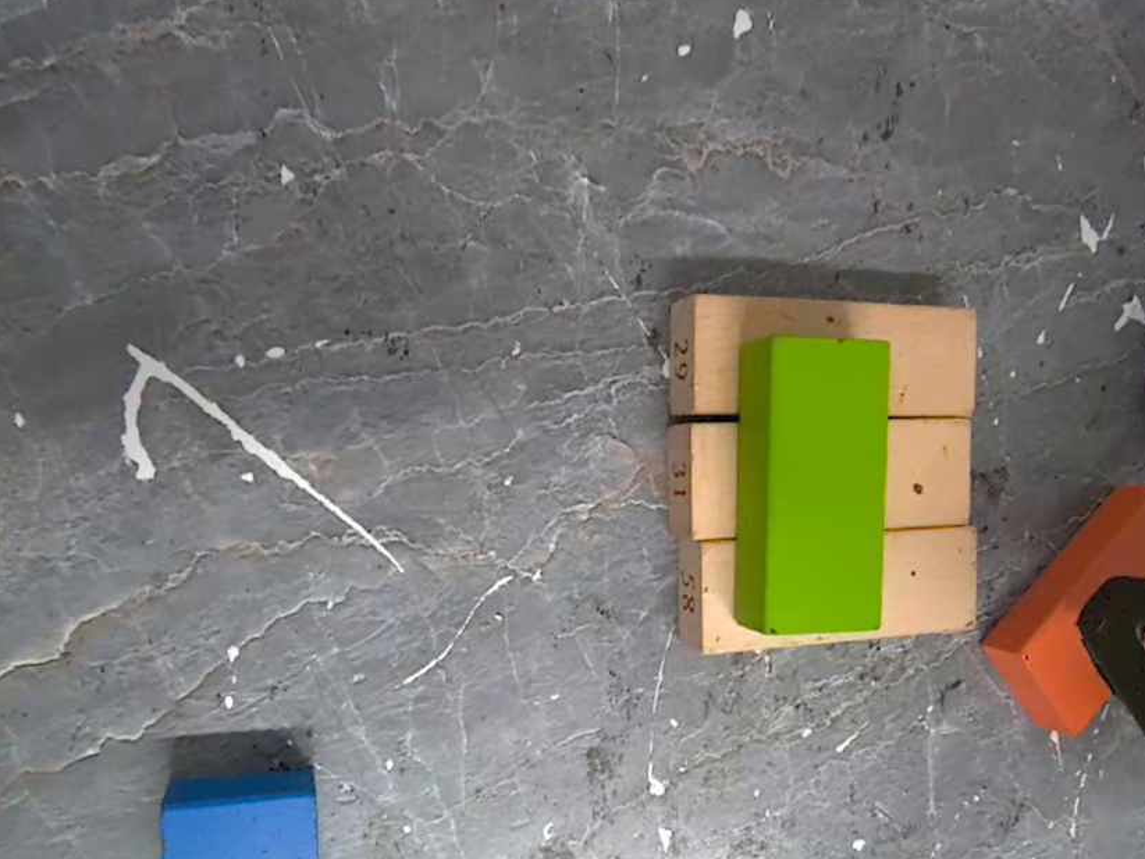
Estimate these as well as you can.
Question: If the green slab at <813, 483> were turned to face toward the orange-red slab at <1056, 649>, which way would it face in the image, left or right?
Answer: Right

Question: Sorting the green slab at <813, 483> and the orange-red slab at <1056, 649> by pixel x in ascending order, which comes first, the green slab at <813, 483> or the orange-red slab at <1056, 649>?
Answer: The green slab

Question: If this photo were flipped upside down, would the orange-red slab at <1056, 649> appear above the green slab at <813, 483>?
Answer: Yes

